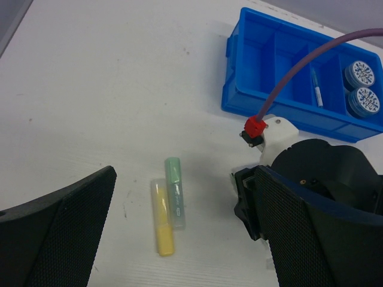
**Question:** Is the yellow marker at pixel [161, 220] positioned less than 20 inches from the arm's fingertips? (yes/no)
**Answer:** yes

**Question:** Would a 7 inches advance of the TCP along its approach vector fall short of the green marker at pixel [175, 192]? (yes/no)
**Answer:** no

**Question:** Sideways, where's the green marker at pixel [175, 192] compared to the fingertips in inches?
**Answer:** It's 0.9 inches to the left.

